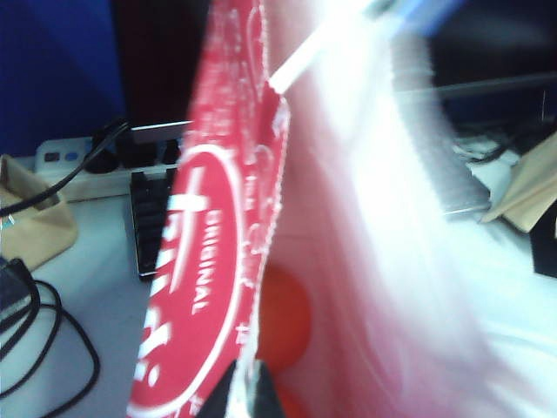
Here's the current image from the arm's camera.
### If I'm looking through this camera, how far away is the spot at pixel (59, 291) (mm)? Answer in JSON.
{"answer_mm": 378}

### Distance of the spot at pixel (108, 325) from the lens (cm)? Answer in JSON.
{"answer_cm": 35.6}

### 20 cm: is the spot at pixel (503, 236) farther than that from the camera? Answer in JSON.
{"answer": true}

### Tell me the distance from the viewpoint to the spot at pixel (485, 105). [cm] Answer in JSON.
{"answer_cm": 71.1}

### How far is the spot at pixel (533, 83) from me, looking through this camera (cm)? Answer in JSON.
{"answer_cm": 57.2}

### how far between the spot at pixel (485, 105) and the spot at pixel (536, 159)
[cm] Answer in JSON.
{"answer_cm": 21.6}

